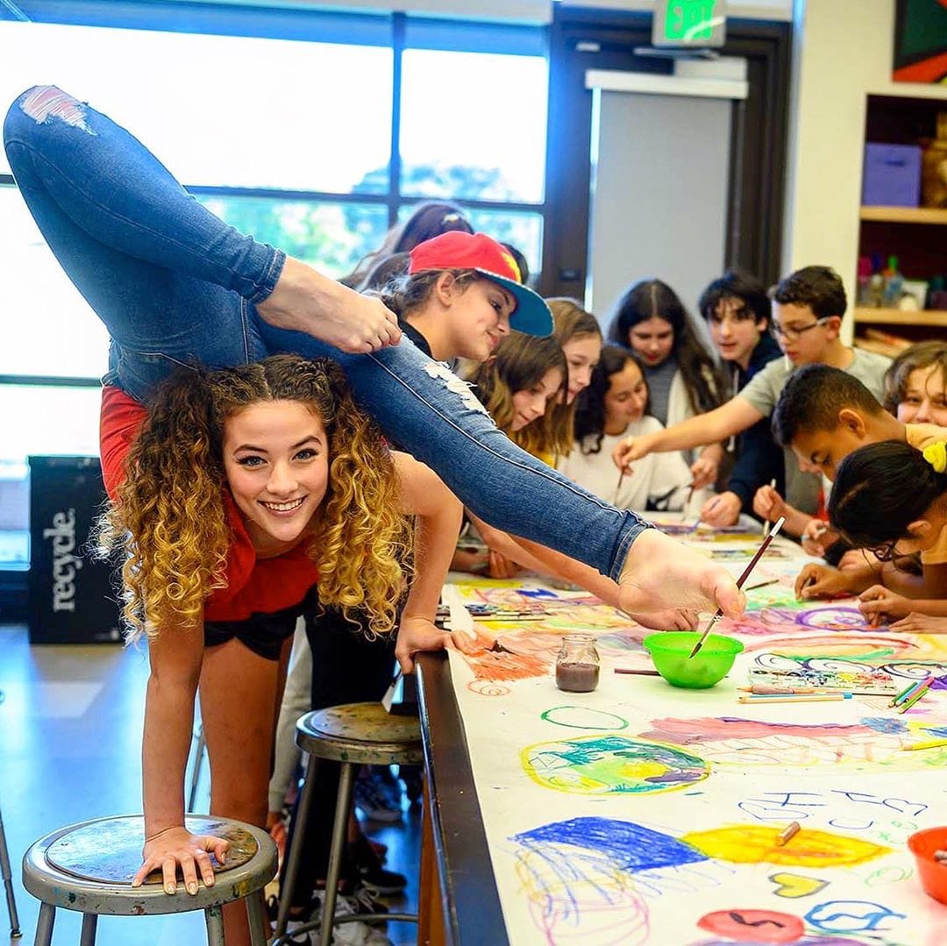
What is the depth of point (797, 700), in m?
1.746
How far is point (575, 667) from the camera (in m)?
1.788
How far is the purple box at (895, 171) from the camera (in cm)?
545.7
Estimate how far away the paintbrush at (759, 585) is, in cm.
268.0
